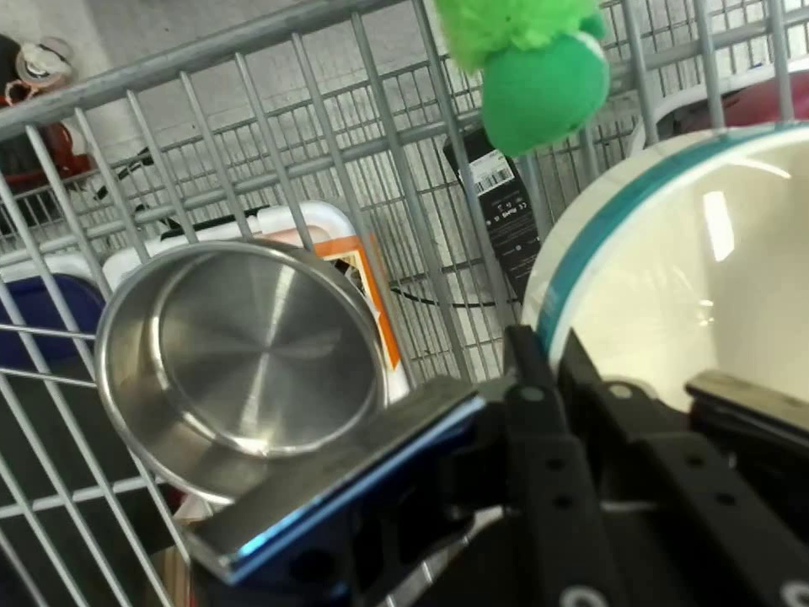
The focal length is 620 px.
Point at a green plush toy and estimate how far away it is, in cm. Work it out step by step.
Location: (525, 40)
Opposite edges: (482, 76), (600, 40)
Span in pixels = √((600 − 482)² + (76 − 40)²) = 123 px
Physical span ≈ 3.6 cm
Depth = focal length × physical span ÷ span in pixels = 620 × 3.6 ÷ 123 = 18.1 cm
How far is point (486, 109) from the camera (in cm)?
19.6
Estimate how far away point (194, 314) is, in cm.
23.6
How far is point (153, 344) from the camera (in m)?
0.237
